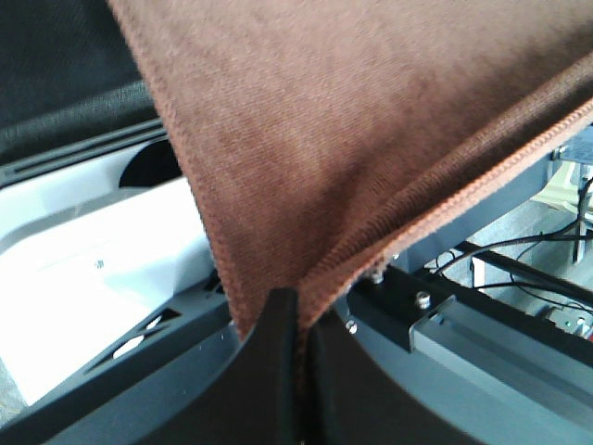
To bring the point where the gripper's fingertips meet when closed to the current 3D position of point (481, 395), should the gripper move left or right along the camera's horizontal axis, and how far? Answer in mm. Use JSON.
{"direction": "right", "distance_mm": 109}

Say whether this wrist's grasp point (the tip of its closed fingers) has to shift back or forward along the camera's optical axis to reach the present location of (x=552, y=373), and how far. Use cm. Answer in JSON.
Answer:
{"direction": "forward", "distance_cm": 13.8}

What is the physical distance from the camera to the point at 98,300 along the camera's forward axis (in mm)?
462

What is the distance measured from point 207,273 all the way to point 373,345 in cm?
25.5

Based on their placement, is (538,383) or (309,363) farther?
(538,383)

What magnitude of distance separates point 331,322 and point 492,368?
205mm

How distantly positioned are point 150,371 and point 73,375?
0.175ft

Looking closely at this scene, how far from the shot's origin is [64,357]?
465 mm

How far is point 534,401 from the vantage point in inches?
9.56

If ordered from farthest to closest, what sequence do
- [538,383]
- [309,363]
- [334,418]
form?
[538,383] → [309,363] → [334,418]

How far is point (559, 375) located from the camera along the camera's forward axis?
0.258 m

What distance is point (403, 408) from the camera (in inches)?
2.66

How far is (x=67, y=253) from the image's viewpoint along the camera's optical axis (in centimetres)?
43.3

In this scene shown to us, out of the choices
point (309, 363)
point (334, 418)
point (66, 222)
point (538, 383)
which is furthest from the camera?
point (66, 222)

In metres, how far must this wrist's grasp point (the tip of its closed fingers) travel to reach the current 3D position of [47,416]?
0.219

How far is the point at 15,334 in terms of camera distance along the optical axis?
437 mm

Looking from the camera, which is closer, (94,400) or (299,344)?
(299,344)

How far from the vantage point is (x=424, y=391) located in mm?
298

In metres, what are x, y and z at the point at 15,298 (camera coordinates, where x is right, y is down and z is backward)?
(-0.256, 0.088, -0.424)

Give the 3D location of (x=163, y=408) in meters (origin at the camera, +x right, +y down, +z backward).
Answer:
(-0.087, 0.137, -0.306)

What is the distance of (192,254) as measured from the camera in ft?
1.652

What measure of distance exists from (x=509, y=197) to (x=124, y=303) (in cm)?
40.3

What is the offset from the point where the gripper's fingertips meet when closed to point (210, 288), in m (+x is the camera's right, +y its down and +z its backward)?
(-0.089, 0.061, -0.368)

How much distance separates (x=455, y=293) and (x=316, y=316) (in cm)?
26.4

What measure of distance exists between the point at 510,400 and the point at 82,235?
37.6 cm

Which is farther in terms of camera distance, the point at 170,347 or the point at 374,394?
the point at 170,347

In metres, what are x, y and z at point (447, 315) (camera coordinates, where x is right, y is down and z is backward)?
(0.097, 0.072, -0.294)
